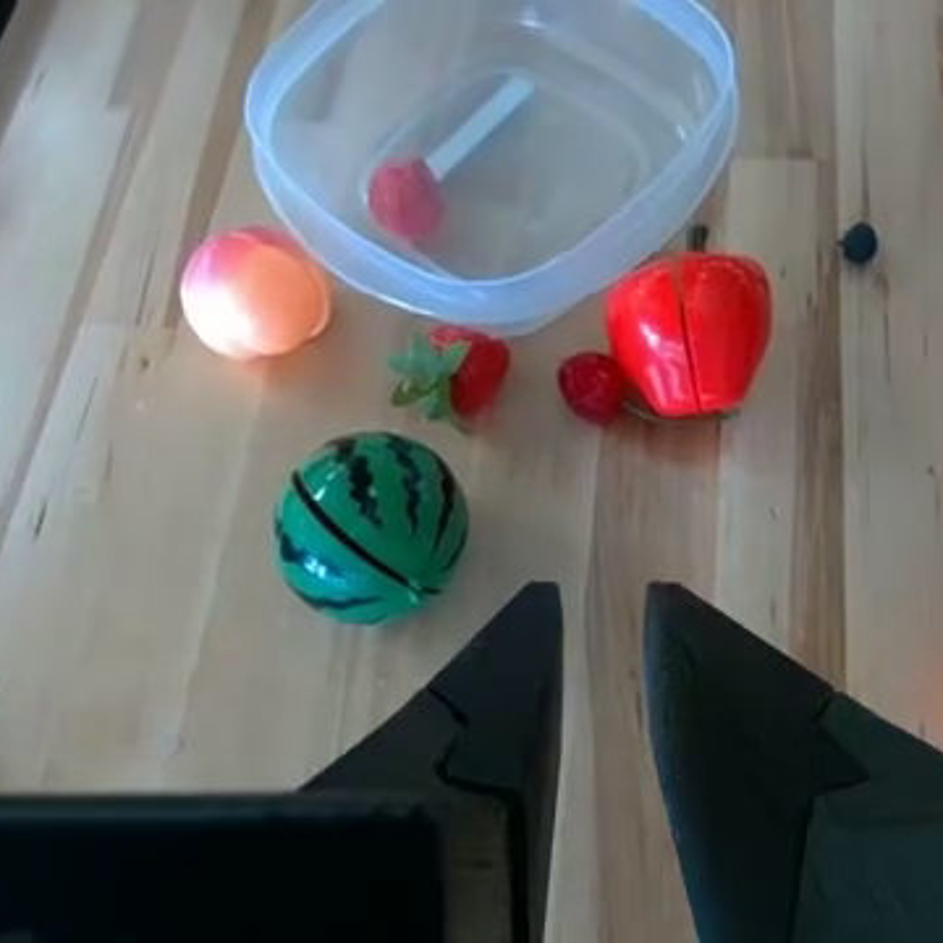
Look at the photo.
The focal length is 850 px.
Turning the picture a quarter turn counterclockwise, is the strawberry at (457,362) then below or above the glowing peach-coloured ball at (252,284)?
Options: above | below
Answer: above
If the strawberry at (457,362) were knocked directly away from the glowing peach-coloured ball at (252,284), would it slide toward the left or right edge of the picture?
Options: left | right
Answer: right
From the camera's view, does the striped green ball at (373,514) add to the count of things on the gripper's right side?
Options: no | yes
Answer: no
